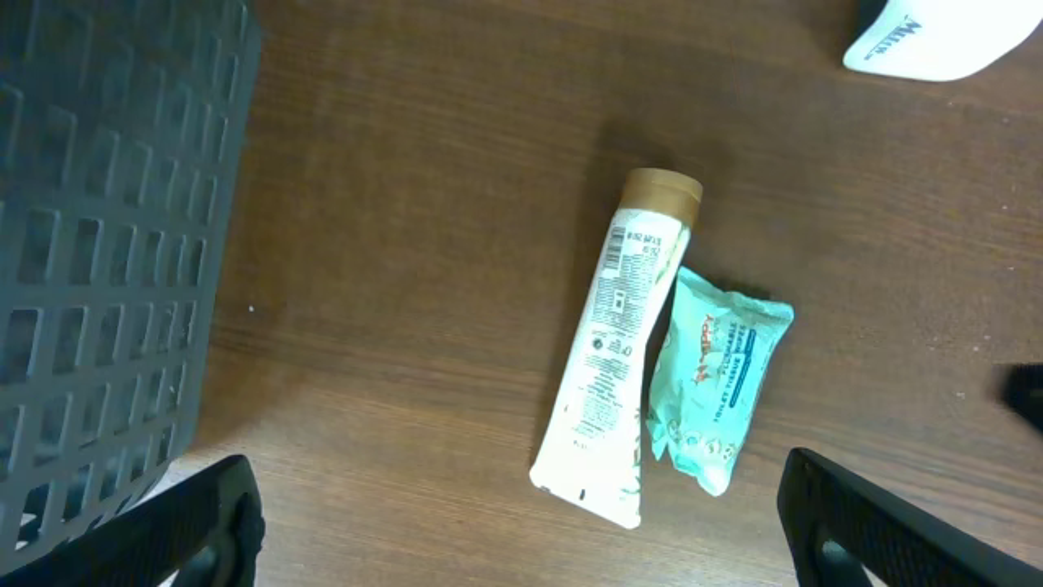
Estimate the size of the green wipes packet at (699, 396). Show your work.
Physical size ~ 11.7 cm
Edge pixels: (675, 467), (737, 292)
Size in the image = sqrt((737 - 675)**2 + (467 - 292)**2) = 186 px
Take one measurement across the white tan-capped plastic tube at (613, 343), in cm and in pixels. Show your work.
Physical size ~ 21.1 cm
Edge pixels: (583, 507), (646, 169)
Size in the image = sqrt((646 - 583)**2 + (507 - 169)**2) = 344 px
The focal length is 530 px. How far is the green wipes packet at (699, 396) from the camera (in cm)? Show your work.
Distance from the camera = focal length * physical size / size in the image = 530 * 11.7 / 186 = 33.3 cm
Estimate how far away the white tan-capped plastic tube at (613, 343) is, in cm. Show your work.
Distance from the camera = focal length * physical size / size in the image = 530 * 21.1 / 344 = 32.5 cm
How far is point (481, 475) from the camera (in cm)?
35.4
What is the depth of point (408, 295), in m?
0.35
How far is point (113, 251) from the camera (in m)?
0.23
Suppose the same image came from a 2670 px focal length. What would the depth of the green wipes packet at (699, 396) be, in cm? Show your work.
Distance from the camera = focal length * physical size / size in the image = 2670 * 11.7 / 186 = 168.0 cm
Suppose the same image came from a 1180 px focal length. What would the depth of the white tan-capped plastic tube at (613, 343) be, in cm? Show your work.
Distance from the camera = focal length * physical size / size in the image = 1180 * 21.1 / 344 = 72.4 cm
